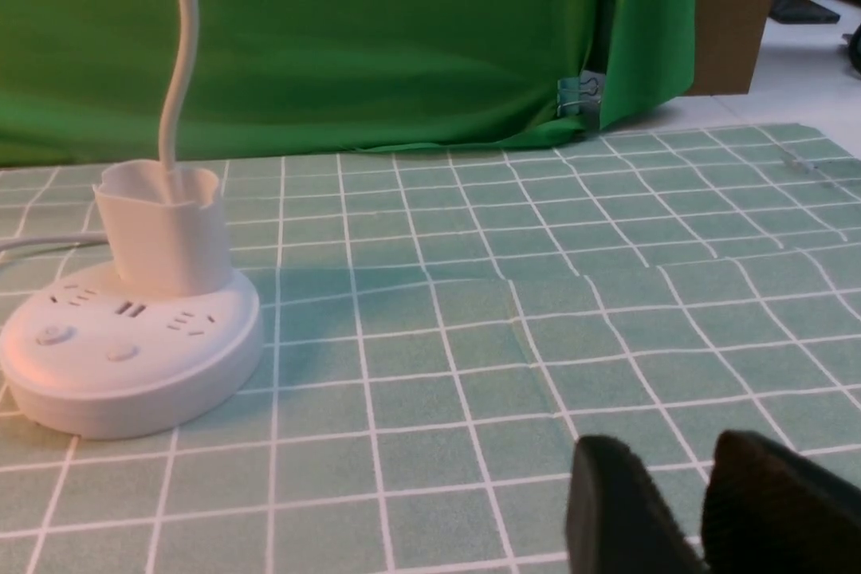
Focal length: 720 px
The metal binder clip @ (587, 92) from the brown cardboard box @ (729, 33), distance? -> roughly 20.3 centimetres
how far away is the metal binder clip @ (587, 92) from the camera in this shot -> roughly 63.7 centimetres
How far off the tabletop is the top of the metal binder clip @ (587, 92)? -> roughly 4.9 centimetres
